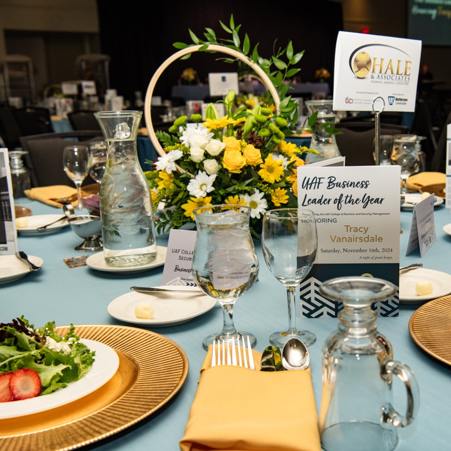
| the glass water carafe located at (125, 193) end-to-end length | 0.27 metres |
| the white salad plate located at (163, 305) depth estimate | 1.30 metres |
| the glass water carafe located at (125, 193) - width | 0.09 metres |
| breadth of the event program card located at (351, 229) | 0.15 metres |
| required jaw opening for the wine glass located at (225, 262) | 0.08 metres |
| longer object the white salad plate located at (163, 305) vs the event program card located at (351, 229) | the event program card |
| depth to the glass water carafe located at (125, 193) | 1.49 metres |
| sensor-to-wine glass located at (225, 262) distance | 1.12 metres |
